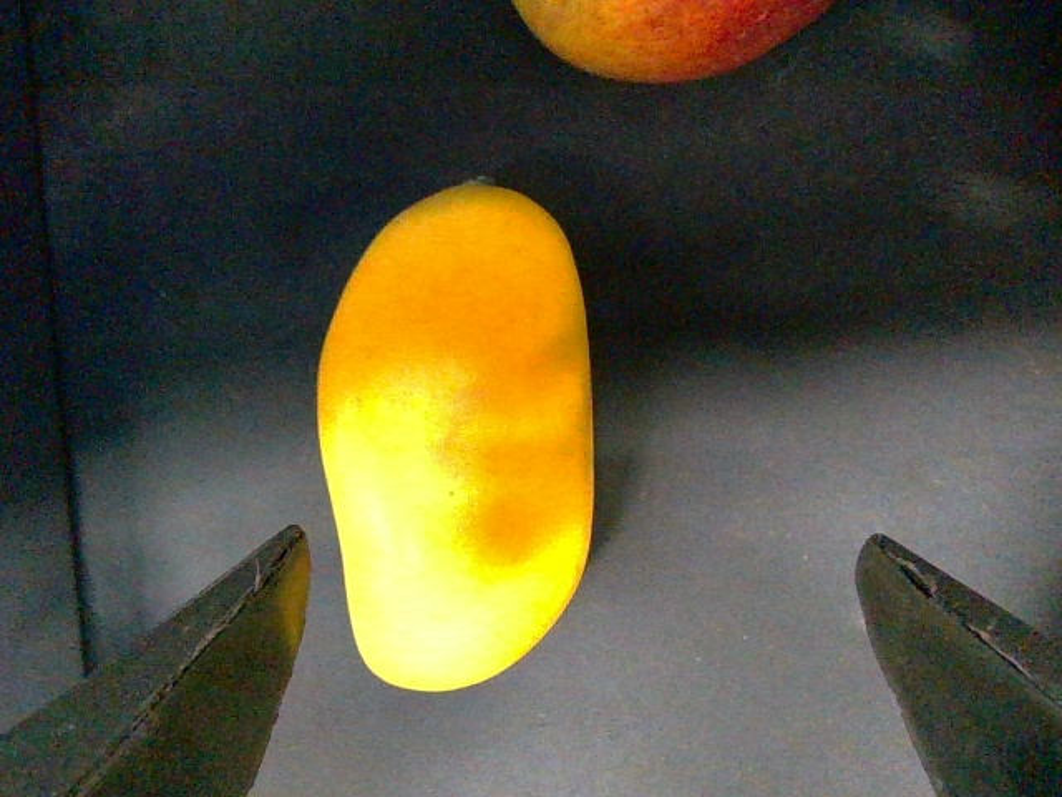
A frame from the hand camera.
gripper aperture needed for the mango at (457, 439), in cm? Leave out the unit.

5.7

depth check: the grey desk at (780, 500) vs the mango at (457, 439), which is farther

grey desk

how far apart the grey desk at (780, 500) and the red-blushed fruit at (664, 30)
Report lengths in cm. Leave out the unit.

10.8

